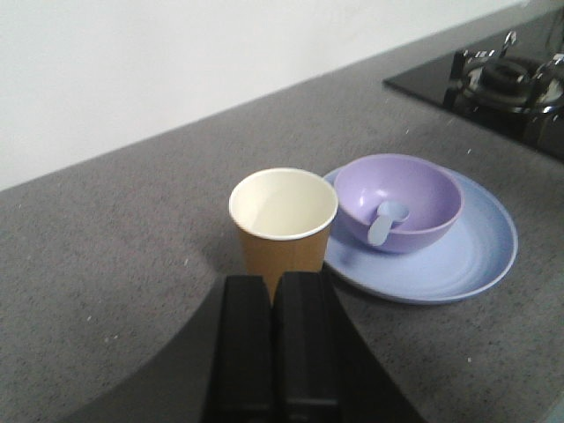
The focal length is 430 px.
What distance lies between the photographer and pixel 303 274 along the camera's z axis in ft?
0.366

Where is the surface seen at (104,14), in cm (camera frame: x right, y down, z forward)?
(-21.2, -23.1, 56.2)

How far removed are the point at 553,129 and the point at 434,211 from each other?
318 millimetres

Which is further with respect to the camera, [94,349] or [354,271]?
[354,271]

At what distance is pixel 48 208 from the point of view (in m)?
0.560

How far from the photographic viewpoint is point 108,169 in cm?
62.2

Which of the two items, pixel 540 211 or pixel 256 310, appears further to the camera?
pixel 540 211

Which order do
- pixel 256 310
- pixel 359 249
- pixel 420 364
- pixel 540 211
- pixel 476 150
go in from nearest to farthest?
pixel 256 310 → pixel 420 364 → pixel 359 249 → pixel 540 211 → pixel 476 150

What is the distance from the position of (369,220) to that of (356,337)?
1.371ft

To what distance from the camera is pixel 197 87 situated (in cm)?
69.6

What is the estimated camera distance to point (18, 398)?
1.188 feet

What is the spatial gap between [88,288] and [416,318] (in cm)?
32.8

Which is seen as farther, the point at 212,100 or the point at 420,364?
the point at 212,100

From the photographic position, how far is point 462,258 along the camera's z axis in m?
0.457

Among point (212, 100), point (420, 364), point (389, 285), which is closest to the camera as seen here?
point (420, 364)

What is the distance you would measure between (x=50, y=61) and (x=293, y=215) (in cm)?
38.0

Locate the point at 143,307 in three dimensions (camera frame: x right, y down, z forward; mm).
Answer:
(-125, 112, 431)

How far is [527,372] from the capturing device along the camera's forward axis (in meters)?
0.365

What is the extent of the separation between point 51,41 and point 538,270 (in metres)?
0.613

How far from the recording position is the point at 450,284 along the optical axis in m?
0.427

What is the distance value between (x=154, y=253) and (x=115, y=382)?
15.1 cm

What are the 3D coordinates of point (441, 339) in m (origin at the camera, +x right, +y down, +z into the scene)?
(0.154, 0.130, 0.392)

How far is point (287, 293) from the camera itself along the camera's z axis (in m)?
0.104
